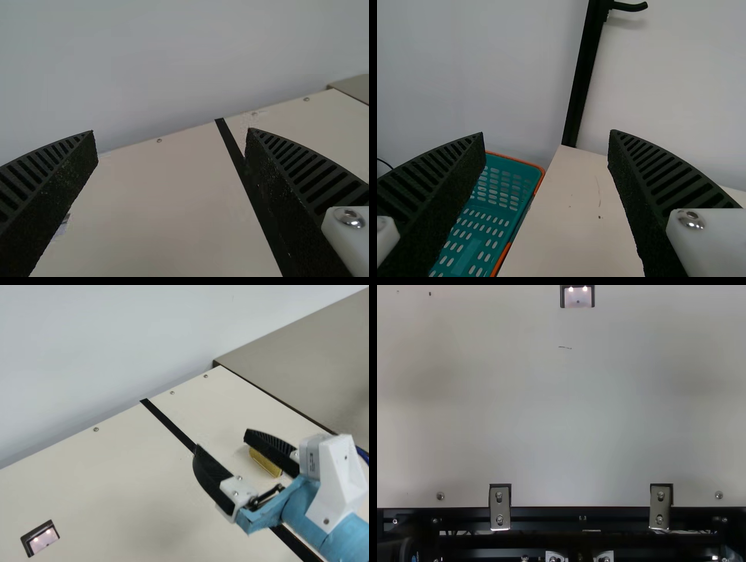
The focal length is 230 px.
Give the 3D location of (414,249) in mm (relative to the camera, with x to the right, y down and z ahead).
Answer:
(-48, 37, 72)

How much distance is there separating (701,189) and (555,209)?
36.2cm

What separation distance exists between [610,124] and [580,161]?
13.6cm

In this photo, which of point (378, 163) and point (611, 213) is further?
point (378, 163)

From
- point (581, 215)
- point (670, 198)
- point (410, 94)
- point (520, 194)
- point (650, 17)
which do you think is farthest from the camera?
point (410, 94)

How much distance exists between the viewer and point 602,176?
52.2 cm

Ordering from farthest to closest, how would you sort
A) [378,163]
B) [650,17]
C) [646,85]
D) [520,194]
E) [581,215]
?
[378,163] > [520,194] > [646,85] > [650,17] > [581,215]

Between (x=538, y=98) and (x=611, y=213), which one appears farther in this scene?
(x=538, y=98)

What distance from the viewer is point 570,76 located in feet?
1.90

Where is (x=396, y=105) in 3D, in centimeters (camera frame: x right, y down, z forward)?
(-55.8, -10.0, 75.2)

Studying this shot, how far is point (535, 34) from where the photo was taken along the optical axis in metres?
0.55

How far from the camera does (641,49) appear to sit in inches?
20.43

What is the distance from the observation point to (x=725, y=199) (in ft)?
0.25

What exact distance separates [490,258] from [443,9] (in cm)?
64.0

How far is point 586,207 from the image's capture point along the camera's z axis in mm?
434

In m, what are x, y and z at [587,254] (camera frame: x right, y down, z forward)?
(0.041, 0.188, 0.353)

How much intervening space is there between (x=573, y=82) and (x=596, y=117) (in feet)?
0.41

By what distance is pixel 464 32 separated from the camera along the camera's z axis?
0.59m

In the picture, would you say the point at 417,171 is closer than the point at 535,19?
Yes

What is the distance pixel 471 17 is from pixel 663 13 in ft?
1.51

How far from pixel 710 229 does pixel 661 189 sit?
0.03 m

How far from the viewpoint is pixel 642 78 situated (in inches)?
21.44

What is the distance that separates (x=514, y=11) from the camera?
21.33 inches
